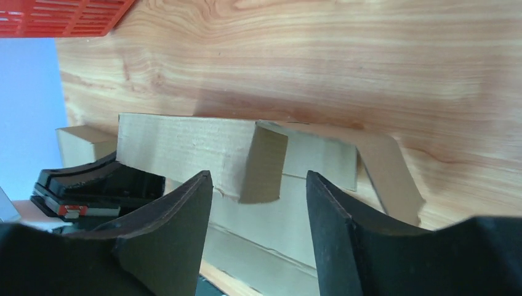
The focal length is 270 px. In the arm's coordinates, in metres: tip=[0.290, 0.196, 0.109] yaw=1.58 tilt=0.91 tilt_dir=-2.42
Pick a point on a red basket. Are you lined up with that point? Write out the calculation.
Red basket: pixel (31, 18)
Going straight down, the gripper lands at: (263, 172)
Gap right in the picture ≈ -0.326 m
Gap up in the picture ≈ 0.129 m
Picture right, in the arm's axes = (cos(yaw), sin(yaw)) = (cos(1.58), sin(1.58)) = (-0.009, 1.000)
Picture up, in the arm's axes = (-sin(yaw), cos(yaw)) = (-1.000, -0.009)
Move = gap right * picture right + gap up * picture up = -0.326 * (-0.009, 1.000) + 0.129 * (-1.000, -0.009) = (-0.126, -0.327) m
New position = tip + move = (0.290, 0.196) + (-0.126, -0.327) = (0.164, -0.131) m
Distance to move = sqrt((-0.126)^2 + (-0.327)^2) = 0.350 m
Lined up (within 0.02 m)? 0.350 >= 0.02, so no
